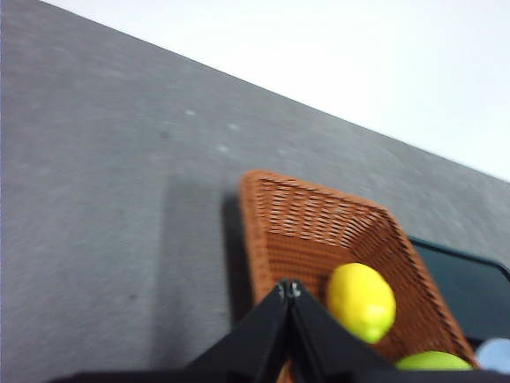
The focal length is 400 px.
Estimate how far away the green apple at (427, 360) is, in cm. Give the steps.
Actual size ≈ 4.6 cm
Opposite edges: (400, 360), (463, 360)
Size in the image = 463 - 400 = 63 px
Distance = focal length · actual size / size in the image = 400 · 4.6 / 63 = 29.2 cm
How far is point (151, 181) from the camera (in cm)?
41.2
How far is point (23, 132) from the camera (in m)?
0.38
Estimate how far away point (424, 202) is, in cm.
68.9
